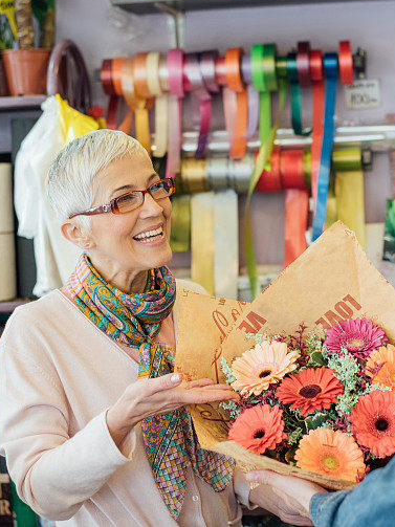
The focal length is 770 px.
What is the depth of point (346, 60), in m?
2.82
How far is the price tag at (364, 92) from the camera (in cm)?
297.5
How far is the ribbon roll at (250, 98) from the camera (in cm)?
296.1
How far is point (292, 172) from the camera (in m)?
2.85
